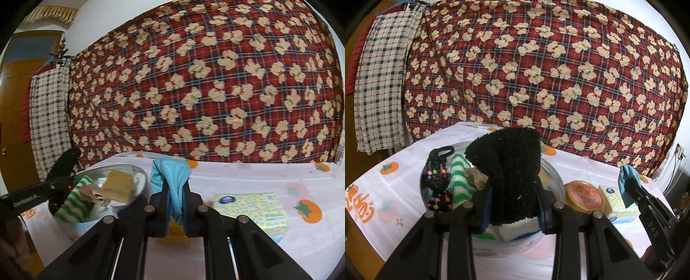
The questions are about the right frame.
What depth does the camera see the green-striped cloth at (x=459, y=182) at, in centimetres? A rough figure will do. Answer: 20 centimetres
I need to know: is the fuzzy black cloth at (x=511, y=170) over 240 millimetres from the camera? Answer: No
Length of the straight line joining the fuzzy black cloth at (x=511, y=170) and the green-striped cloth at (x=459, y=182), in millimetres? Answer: 125 millimetres
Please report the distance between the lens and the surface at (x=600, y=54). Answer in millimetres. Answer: 327 millimetres
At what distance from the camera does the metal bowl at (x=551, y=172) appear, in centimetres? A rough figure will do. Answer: 27 centimetres
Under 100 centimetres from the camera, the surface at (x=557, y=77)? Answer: Yes
